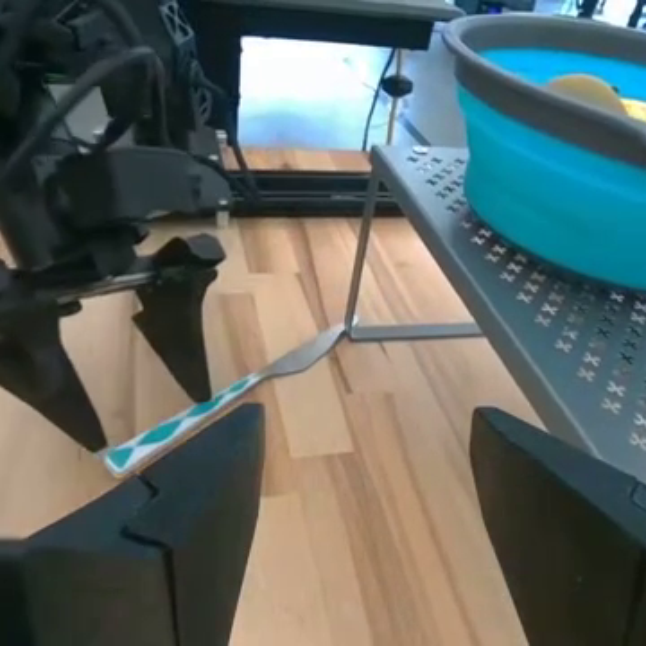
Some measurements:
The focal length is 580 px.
Which side edge of the image, right or left, would the teal-and-white handle reach if pushed sideways along the longest route out?
A) right B) left
-> A)
Would the centre of the photo get closer to the teal-and-white handle if the teal-and-white handle were nudged slightly rightward?
A) no B) yes
-> B)
